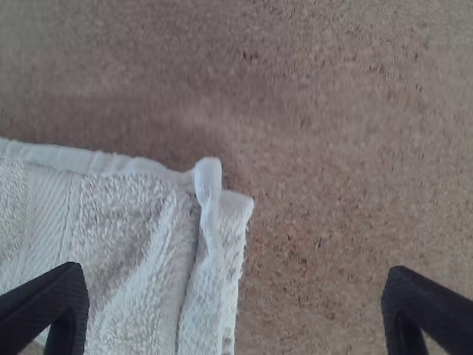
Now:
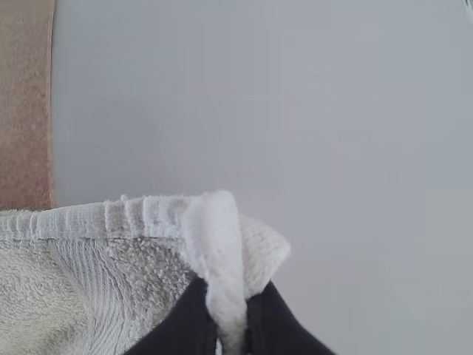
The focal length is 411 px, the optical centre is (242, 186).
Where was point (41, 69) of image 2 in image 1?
out of view
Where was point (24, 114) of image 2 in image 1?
out of view
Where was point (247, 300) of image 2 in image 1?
on the gripper
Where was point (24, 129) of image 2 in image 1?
out of view
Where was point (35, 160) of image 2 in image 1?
out of view
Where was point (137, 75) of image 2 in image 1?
out of view
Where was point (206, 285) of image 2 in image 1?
on the gripper
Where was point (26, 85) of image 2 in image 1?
out of view
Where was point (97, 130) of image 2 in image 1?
out of view
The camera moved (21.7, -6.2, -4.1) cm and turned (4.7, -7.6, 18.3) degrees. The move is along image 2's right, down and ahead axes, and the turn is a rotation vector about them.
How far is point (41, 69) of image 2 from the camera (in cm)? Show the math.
Match in image 1: out of view, so can't triangulate
Depth by eye ≈ 17.0 cm
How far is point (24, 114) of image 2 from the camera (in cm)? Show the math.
Match in image 1: out of view, so can't triangulate
Depth by eye ≈ 17.0 cm
